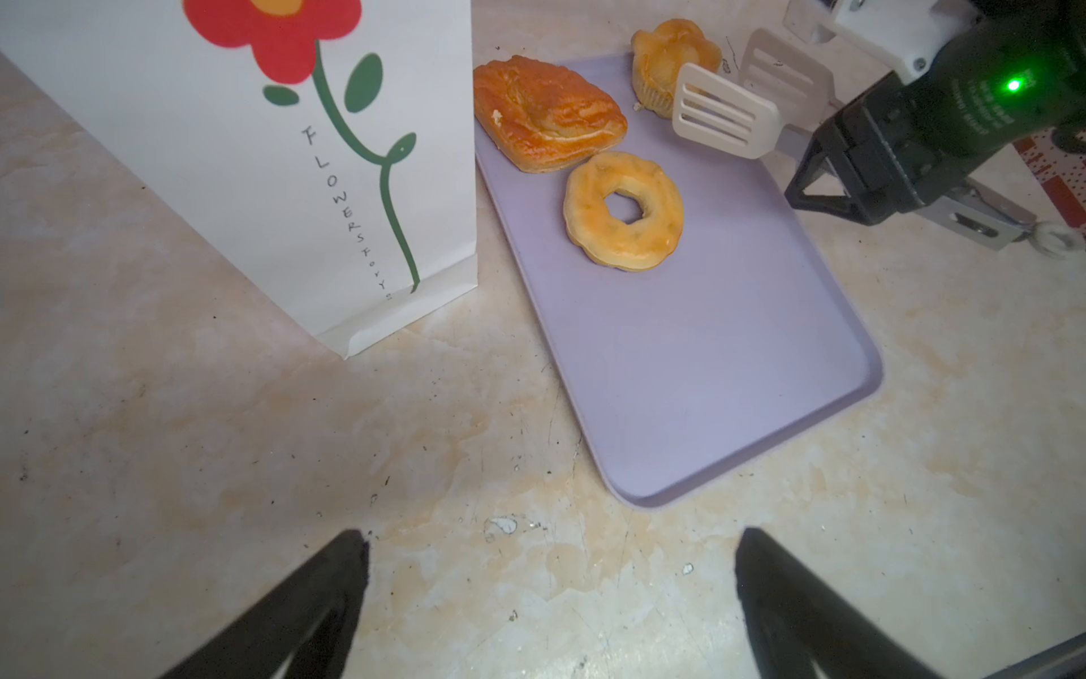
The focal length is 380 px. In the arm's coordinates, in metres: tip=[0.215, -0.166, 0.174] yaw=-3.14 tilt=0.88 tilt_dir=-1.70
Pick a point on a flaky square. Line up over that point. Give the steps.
Flaky square: pixel (546, 115)
Spot straight below the gripper: (507, 528)
Error right in the image ≈ 0.016 m
Error up in the image ≈ 0.287 m
Image right, in the arm's axes = (cos(yaw), sin(yaw)) = (cos(-3.14), sin(-3.14)) = (-1.000, -0.002)
Image up, in the arm's axes = (-sin(yaw), cos(yaw)) = (0.002, -1.000)
Move = error right × image right + error up × image up = 0.016 × (-1.000, -0.002) + 0.287 × (0.002, -1.000) = (-0.015, -0.287) m
New position = tip + move = (0.215, -0.166) + (-0.015, -0.287) = (0.200, -0.453) m
Length of the move = √((-0.015)² + (-0.287)²) = 0.287 m
Lined up already (within 0.02 m)? 0.287 ≥ 0.02, so no
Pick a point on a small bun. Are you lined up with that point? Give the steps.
Small bun: pixel (669, 58)
Spot straight below the gripper: (507, 528)
Error right in the image ≈ 0.131 m
Error up in the image ≈ 0.369 m
Image right, in the arm's axes = (cos(yaw), sin(yaw)) = (cos(-3.14), sin(-3.14)) = (-1.000, -0.002)
Image up, in the arm's axes = (-sin(yaw), cos(yaw)) = (0.002, -1.000)
Move = error right × image right + error up × image up = 0.131 × (-1.000, -0.002) + 0.369 × (0.002, -1.000) = (-0.130, -0.369) m
New position = tip + move = (0.215, -0.166) + (-0.130, -0.369) = (0.085, -0.535) m
Length of the move = √((-0.130)² + (-0.369)²) = 0.391 m
Lined up (within 0.02 m)? 0.391 ≥ 0.02, so no
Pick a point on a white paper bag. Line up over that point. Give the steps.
White paper bag: pixel (264, 176)
Spot straight below the gripper: (507, 528)
Error right in the image ≈ -0.096 m
Error up in the image ≈ 0.106 m
Image right, in the arm's axes = (cos(yaw), sin(yaw)) = (cos(-3.14), sin(-3.14)) = (-1.000, -0.002)
Image up, in the arm's axes = (-sin(yaw), cos(yaw)) = (0.002, -1.000)
Move = error right × image right + error up × image up = -0.096 × (-1.000, -0.002) + 0.106 × (0.002, -1.000) = (0.096, -0.106) m
New position = tip + move = (0.215, -0.166) + (0.096, -0.106) = (0.311, -0.272) m
Length of the move = √(0.096² + (-0.106)²) = 0.143 m
Lined up already (within 0.02 m)? 0.143 ≥ 0.02, so no
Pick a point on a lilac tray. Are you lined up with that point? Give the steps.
Lilac tray: pixel (705, 364)
Spot straight below the gripper: (507, 528)
Error right in the image ≈ 0.152 m
Error up in the image ≈ 0.109 m
Image right, in the arm's axes = (cos(yaw), sin(yaw)) = (cos(-3.14), sin(-3.14)) = (-1.000, -0.002)
Image up, in the arm's axes = (-sin(yaw), cos(yaw)) = (0.002, -1.000)
Move = error right × image right + error up × image up = 0.152 × (-1.000, -0.002) + 0.109 × (0.002, -1.000) = (-0.152, -0.109) m
New position = tip + move = (0.215, -0.166) + (-0.152, -0.109) = (0.063, -0.275) m
Length of the move = √((-0.152)² + (-0.109)²) = 0.187 m
Lined up (within 0.02 m)? 0.187 ≥ 0.02, so no
